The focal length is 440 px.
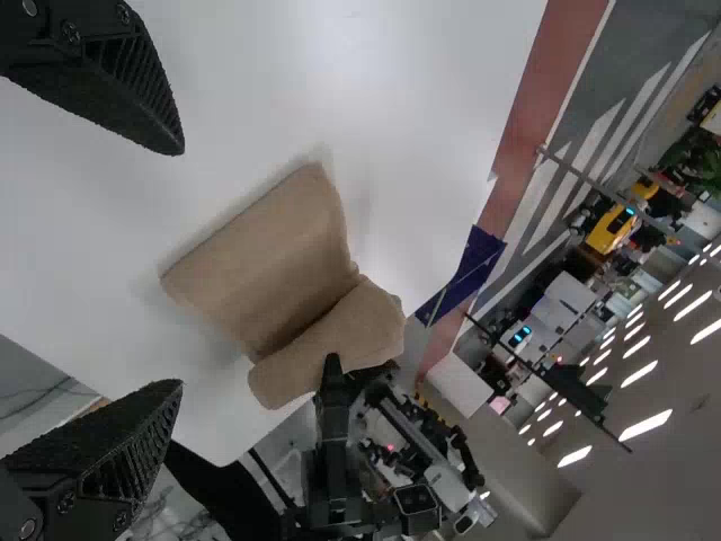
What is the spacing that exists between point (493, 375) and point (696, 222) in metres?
4.916

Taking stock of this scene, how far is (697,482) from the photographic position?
159.58 inches

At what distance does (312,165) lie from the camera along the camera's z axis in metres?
0.388

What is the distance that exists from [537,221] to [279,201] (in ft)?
17.545

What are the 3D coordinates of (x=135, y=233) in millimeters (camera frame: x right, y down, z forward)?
(-160, -23, 314)

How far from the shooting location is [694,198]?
8.098 meters

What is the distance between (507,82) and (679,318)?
28.711 ft

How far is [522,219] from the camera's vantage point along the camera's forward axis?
15.305ft

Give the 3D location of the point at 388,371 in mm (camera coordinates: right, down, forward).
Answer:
(214, 795, 3349)

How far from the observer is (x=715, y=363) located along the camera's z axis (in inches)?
211.60

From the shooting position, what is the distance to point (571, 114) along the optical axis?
3530mm

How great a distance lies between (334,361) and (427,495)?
0.691ft

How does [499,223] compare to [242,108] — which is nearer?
[242,108]

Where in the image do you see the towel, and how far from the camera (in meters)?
(270,259), 0.403 meters

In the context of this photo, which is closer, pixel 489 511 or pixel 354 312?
pixel 354 312

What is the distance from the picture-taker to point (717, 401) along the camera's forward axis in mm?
4754

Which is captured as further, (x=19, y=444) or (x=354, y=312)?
(x=19, y=444)

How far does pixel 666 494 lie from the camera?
430.2cm
